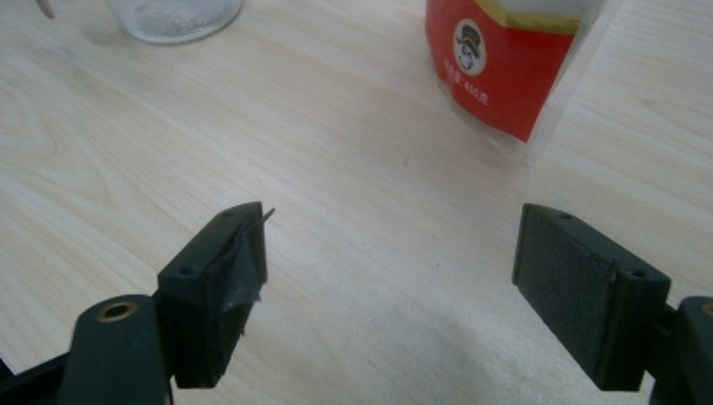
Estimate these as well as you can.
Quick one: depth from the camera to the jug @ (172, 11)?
about 23.7 cm

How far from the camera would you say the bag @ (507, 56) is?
about 14.2 cm

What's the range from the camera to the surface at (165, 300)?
about 6.5 cm

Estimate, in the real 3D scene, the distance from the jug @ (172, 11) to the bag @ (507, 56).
about 20.7 cm

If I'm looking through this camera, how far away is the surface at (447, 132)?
about 18.3 cm

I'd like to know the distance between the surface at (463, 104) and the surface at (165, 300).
about 15.4 cm

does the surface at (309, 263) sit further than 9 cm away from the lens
yes

